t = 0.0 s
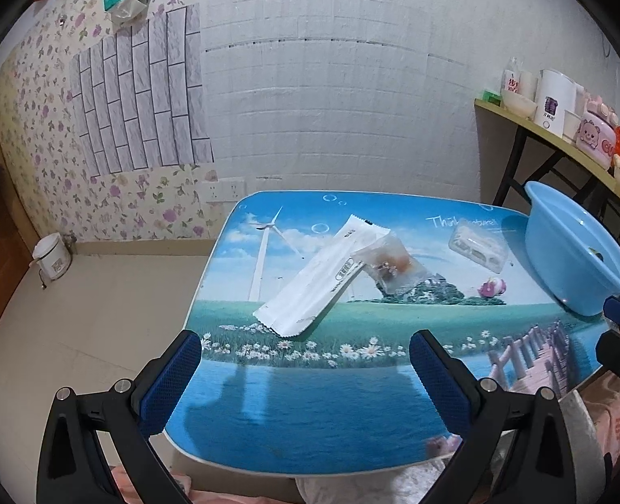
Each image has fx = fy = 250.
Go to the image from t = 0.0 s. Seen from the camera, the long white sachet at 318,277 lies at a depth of twenty-two centimetres.
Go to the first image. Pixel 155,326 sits eighty centimetres from the camera.
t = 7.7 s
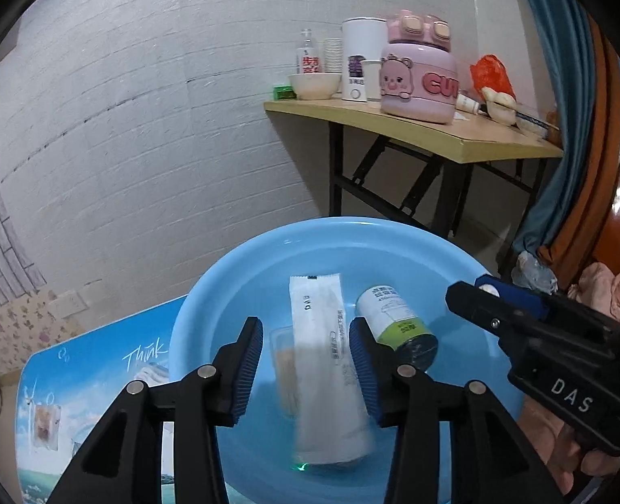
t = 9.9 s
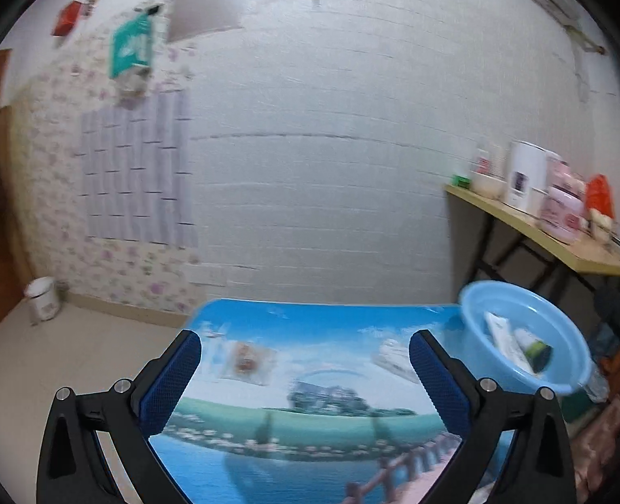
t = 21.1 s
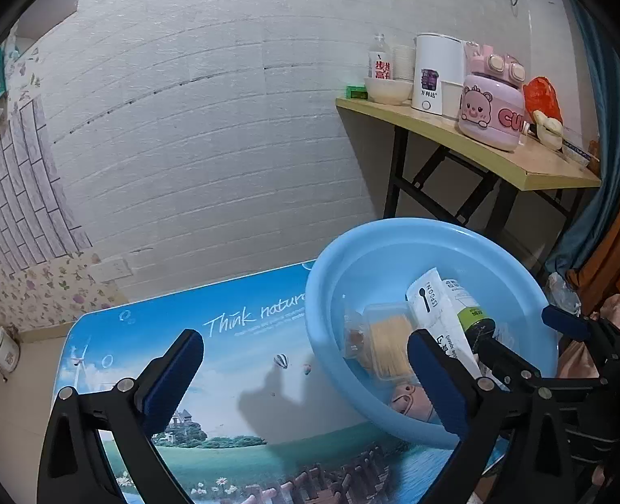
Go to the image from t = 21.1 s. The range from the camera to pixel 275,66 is fifty-two centimetres.
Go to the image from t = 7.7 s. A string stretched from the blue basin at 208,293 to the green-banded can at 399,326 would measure fifteen centimetres.
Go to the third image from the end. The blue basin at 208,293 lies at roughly nineteen centimetres from the camera.
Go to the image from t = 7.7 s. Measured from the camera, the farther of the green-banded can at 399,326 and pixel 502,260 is pixel 502,260.
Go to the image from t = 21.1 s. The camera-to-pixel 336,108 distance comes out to sixty-five centimetres.
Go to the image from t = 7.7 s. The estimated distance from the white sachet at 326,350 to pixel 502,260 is one hundred forty centimetres.
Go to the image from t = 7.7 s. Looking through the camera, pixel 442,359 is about nineteen centimetres away.
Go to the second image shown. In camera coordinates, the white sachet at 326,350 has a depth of nineteen centimetres.
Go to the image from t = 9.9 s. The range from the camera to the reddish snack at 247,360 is thirty-one centimetres.
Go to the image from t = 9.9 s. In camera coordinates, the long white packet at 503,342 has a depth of twenty-seven centimetres.
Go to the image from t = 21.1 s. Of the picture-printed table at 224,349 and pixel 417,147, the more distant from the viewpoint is pixel 417,147.
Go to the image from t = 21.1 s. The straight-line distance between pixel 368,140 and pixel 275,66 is thirty-eight centimetres.
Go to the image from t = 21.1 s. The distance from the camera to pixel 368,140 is seventy-four centimetres.
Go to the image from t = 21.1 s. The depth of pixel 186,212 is seventy-one centimetres.
